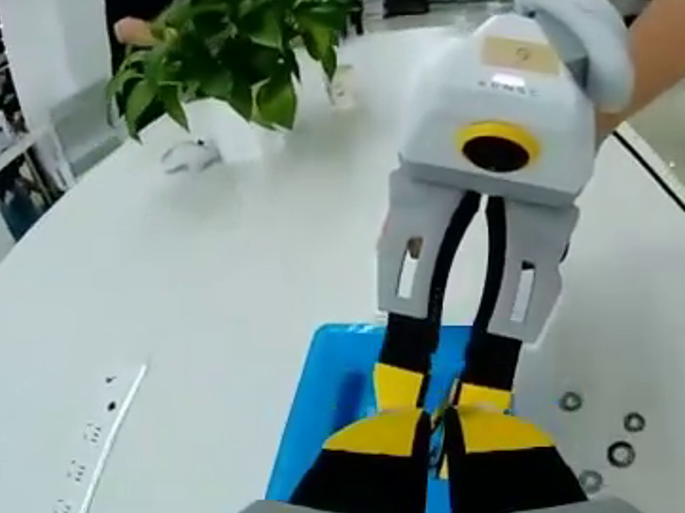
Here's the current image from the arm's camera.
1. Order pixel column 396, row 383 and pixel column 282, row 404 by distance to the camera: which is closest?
pixel column 396, row 383
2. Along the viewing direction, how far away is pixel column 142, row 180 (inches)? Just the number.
27.7
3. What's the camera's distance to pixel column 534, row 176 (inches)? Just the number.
5.0
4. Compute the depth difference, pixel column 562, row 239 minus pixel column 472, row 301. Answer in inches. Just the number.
-6.6
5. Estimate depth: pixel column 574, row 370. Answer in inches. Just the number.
9.5
